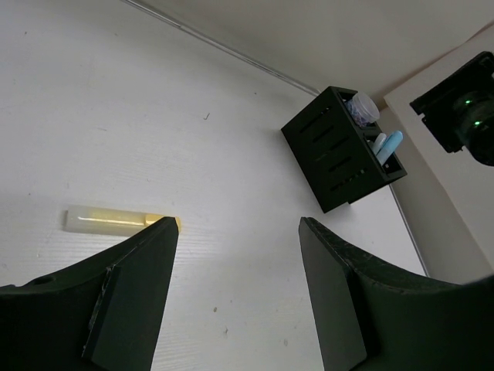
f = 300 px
Query: What is the fingertip distance to the organizer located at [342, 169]?
A) 731 millimetres
B) 403 millimetres
C) 222 millimetres
Result: B
Query: How much lateral travel brings the tool tip in line with the yellow marker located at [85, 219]?
A) left by 158 millimetres
B) right by 158 millimetres
Result: A
